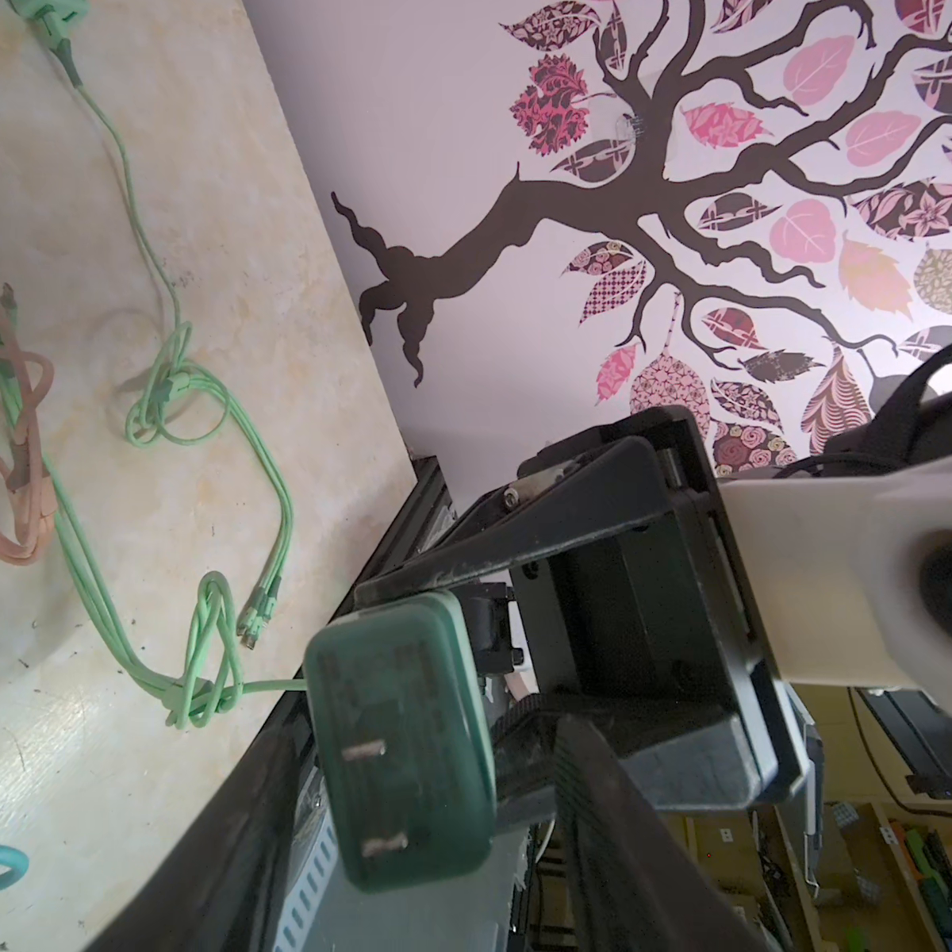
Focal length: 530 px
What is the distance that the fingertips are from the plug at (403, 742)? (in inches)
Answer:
0.3in
